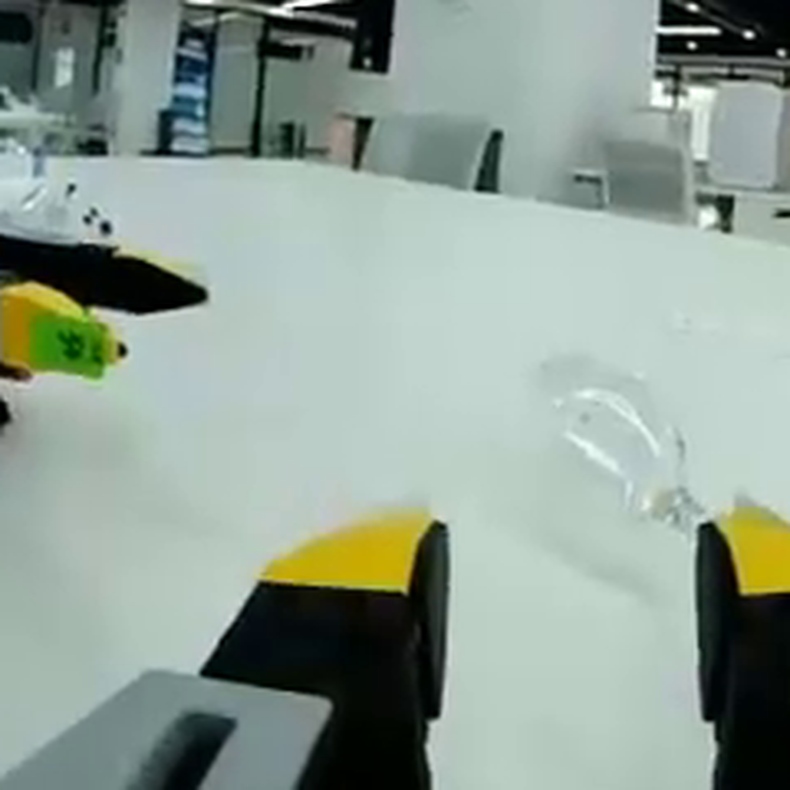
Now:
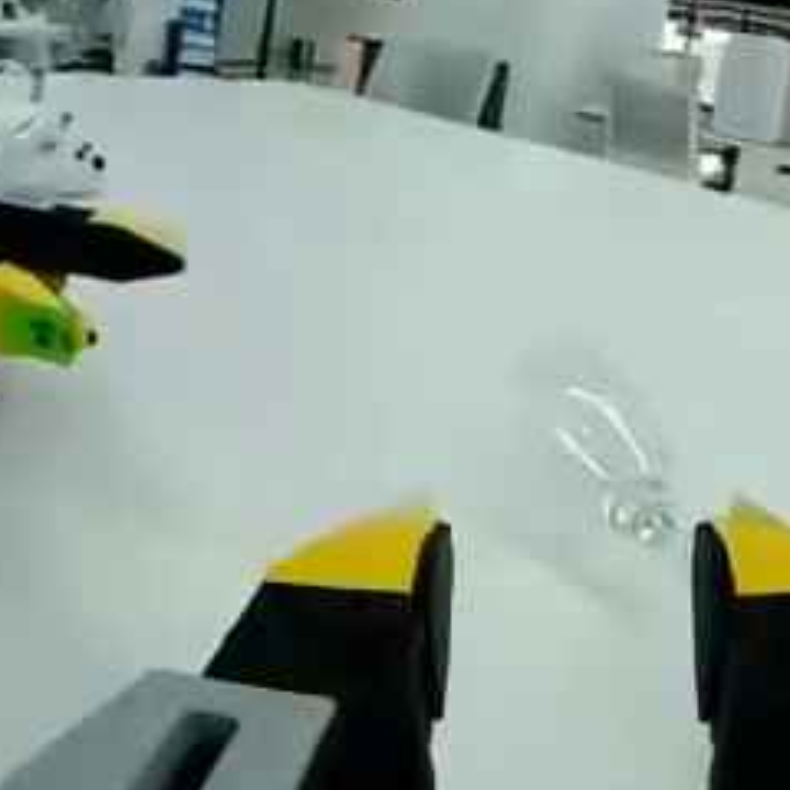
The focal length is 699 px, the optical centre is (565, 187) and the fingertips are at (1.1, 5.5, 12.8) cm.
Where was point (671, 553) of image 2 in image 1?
[685, 544]
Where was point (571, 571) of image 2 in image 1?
[585, 559]
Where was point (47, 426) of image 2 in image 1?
[64, 455]
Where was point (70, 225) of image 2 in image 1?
[94, 259]
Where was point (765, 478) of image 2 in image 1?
[769, 479]
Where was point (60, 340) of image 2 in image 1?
[90, 353]
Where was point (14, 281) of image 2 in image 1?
[43, 296]
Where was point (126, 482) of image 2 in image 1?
[139, 499]
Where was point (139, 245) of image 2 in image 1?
[163, 276]
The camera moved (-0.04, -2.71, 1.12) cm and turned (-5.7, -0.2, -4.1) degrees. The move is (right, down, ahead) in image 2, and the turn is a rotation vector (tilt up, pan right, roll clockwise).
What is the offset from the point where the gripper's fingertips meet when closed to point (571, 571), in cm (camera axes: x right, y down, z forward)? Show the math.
Same point in image 1: (585, 559)
Lens distortion: large, but it has little effect on this depth
Without the rotation = (585, 559) rotated by (5.7, 0.2, 4.1) degrees = (563, 475)
Shift in y = 475 − 571 = -96 px
Pixels from centre = 475 − 187 = 288 px
Depth = (focal length × move down − pixels from centre × move ahead) ÷ shift = (699 × (-2.71) − 288 × 1.12) ÷ (-96) = (-1894.29 − 322.56) ÷ (-96) = -2216.85 ÷ (-96) = 23.1 cm
Right of the camera ≈ 0.2 cm
Down from the camera ≈ 14.2 cm
From the fingertips = (right, down, depth) − fingertips = (0.2, 14.2, 23.1) − (1.1, 5.5, 12.8) = (-0.9, 8.7, 10.3) cm
Between the fingers? no
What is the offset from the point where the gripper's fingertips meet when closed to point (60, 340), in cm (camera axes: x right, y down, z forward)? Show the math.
Same point in image 1: (90, 353)
Lens distortion: too large to triangulate
Estimated depth ≈ 16.4 cm
Right of the camera ≈ -14.9 cm
Down from the camera ≈ 4.5 cm
From the fingertips = (right, down, depth) − fingertips = (-14.9, 4.5, 16.4) − (1.1, 5.5, 12.8) = (-16.0, -1.0, 3.6) cm
Between the fingers? no
